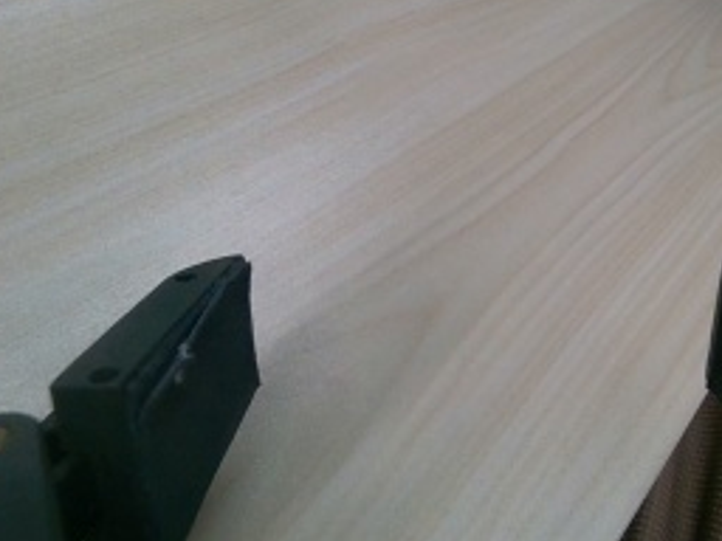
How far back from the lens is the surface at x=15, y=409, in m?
0.119 m
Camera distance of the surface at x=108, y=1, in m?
0.161 m
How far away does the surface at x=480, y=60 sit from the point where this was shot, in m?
0.197 m
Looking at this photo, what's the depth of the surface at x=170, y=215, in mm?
143 mm
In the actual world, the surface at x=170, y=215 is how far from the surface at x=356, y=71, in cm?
7.1 cm
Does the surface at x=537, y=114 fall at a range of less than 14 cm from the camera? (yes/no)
no
